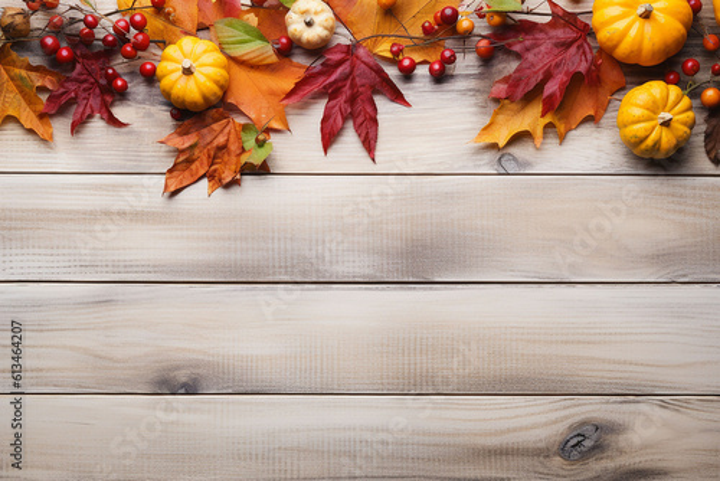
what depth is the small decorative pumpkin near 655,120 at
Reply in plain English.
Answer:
I'd estimate 25 inches.
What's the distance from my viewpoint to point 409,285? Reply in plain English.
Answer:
Roughly 27 inches from the viewpoint.
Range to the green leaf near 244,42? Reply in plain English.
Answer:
Approximately 26 inches.
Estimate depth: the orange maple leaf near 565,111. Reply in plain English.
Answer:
Roughly 27 inches.
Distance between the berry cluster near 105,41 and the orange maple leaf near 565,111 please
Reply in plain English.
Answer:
That's roughly 15 inches.
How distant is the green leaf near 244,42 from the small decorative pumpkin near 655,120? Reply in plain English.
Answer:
Best guess: 14 inches.
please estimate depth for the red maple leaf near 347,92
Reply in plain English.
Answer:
27 inches.
